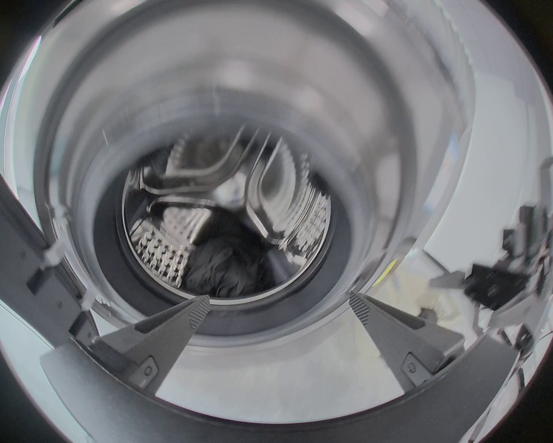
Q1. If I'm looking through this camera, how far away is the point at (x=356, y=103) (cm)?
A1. 7.8 cm

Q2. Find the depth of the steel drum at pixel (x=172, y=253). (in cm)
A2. 35.2 cm

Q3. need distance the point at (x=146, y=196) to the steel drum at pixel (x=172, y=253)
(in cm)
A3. 16.9 cm

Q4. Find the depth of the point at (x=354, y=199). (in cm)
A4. 11.6 cm

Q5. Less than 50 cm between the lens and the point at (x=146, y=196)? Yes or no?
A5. yes

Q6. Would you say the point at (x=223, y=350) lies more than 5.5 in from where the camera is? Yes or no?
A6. yes

